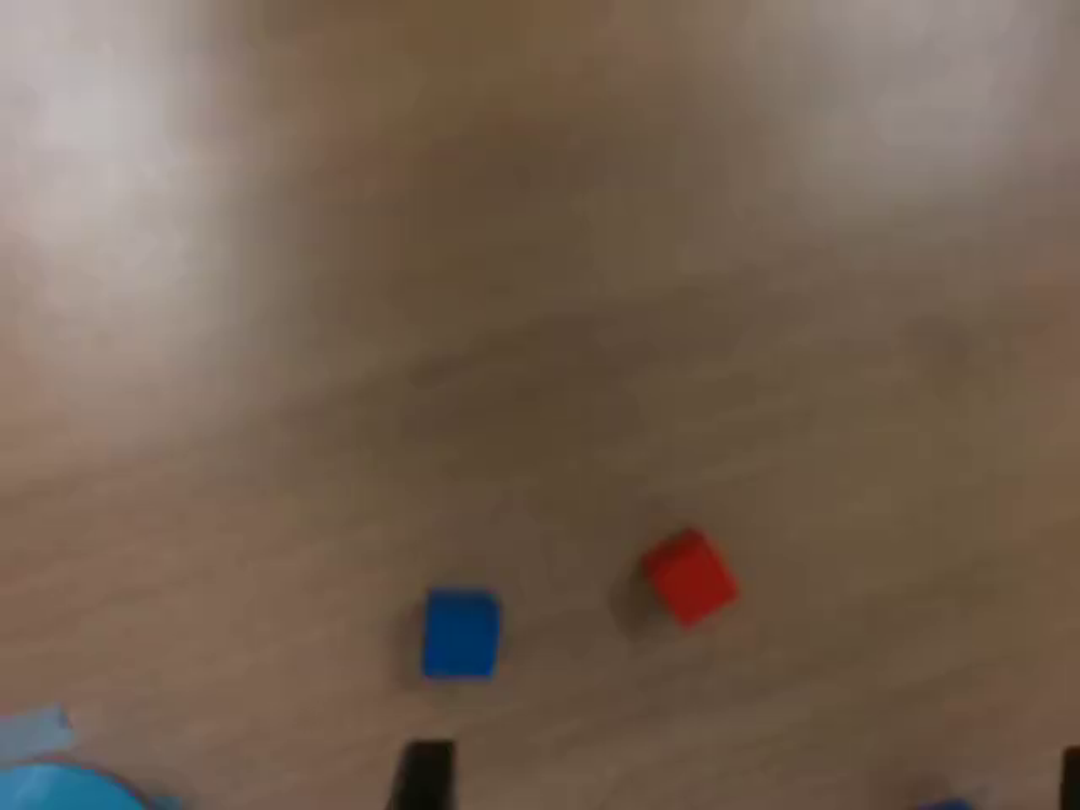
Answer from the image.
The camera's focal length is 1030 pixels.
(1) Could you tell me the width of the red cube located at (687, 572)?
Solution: 2.6 centimeters
